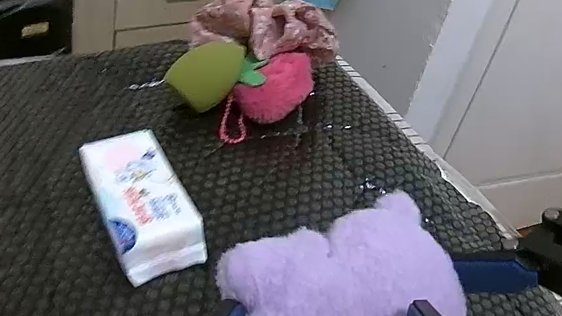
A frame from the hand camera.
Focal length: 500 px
What does the hot-pink pompom seen at column 288, row 74 measure across? A rough figure will do. -> About 3 cm
I want to know how far the hot-pink pompom seen at column 288, row 74 is from the lilac plush seen at column 324, row 301. A rough figure will do. -> About 20 cm
